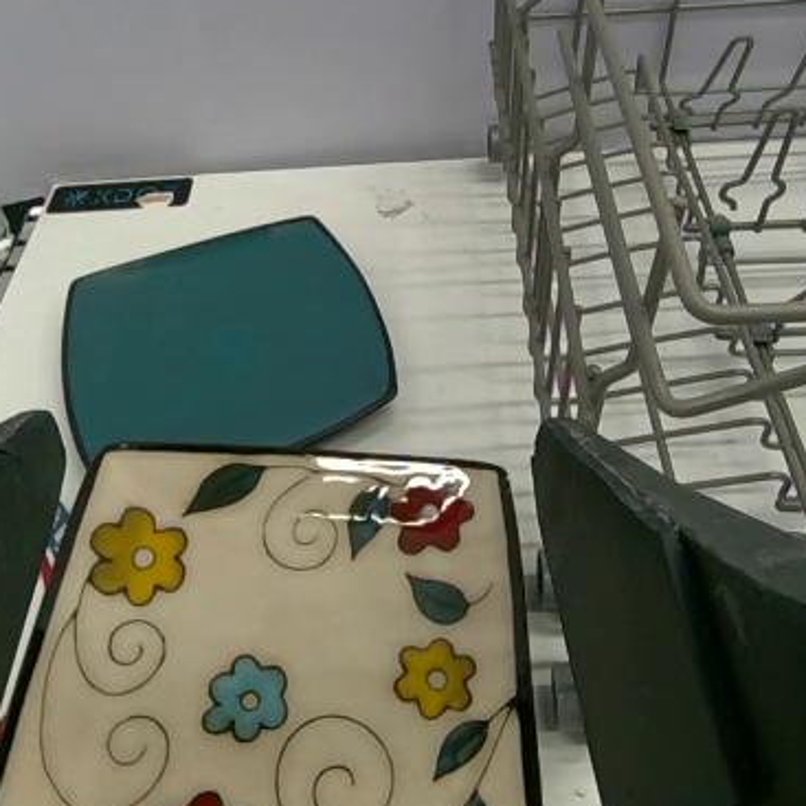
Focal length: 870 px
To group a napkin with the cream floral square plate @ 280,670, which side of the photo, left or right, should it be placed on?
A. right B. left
B

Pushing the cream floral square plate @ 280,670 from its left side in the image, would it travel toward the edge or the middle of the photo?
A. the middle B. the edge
A

